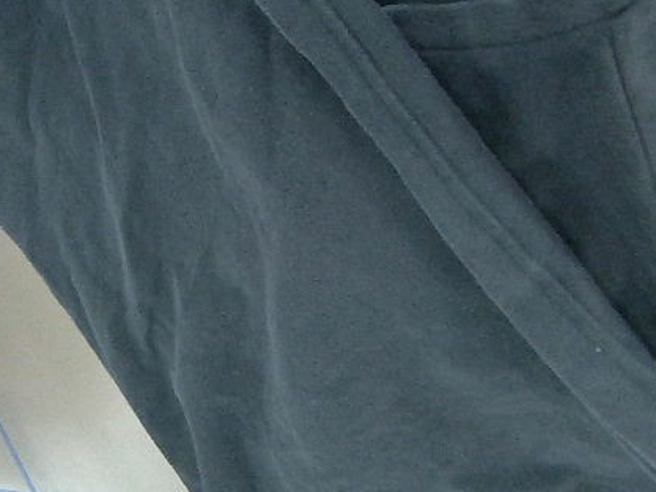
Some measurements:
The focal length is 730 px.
Order the surface at (390, 54) and the surface at (125, 257) by distance to the camera: which is closest? Reply in plain English. Answer: Of the surface at (125, 257) and the surface at (390, 54), the one nearer the lens is the surface at (390, 54).
depth from camera for the surface at (139, 258)
Reply in plain English. Answer: The surface at (139, 258) appears at a camera distance of 37.0 cm.
At what distance from the camera does the surface at (68, 439) appear? Reply in plain English. Answer: The surface at (68, 439) is at a depth of 53.8 cm.
What's the 3D distance the surface at (125, 257) to the surface at (420, 253)? Reply in plain English. Answer: The straight-line distance between the surface at (125, 257) and the surface at (420, 253) is 17.1 cm.
Estimate the distance from the camera to the surface at (258, 263). Reply in plain English. Answer: The surface at (258, 263) sits 32.7 cm from the camera.
Depth reading at the surface at (642, 466)? Reply in plain English. Answer: In camera coordinates, the surface at (642, 466) has a depth of 26.0 cm.
How far back from the lens is the surface at (420, 253)? Reply in plain English. Answer: From the lens, the surface at (420, 253) is about 27.5 cm away.
